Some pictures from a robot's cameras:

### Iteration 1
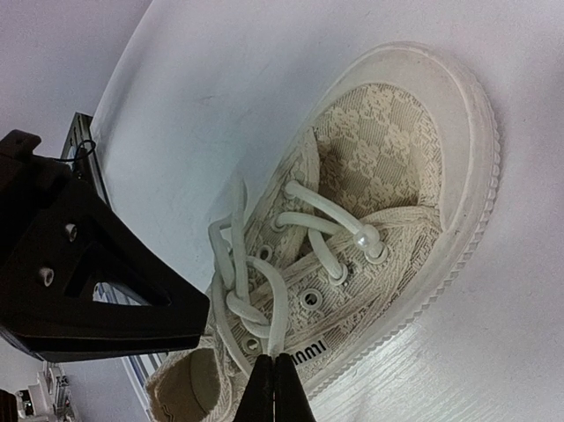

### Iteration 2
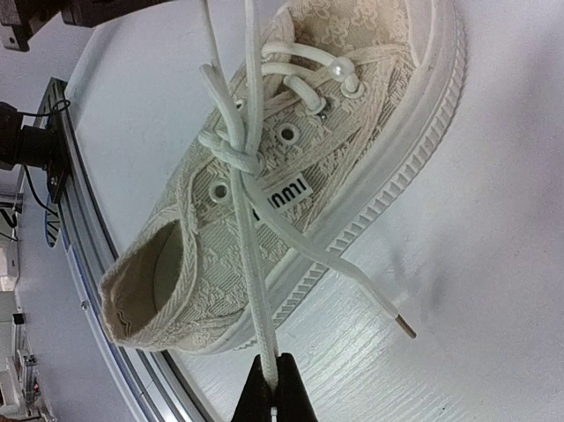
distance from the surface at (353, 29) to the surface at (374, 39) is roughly 1.2 centimetres
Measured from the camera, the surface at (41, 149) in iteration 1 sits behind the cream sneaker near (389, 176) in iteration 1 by 38.9 centimetres.
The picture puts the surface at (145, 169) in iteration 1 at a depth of 32.9 centimetres.
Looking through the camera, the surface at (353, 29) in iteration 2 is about 12.0 centimetres away.
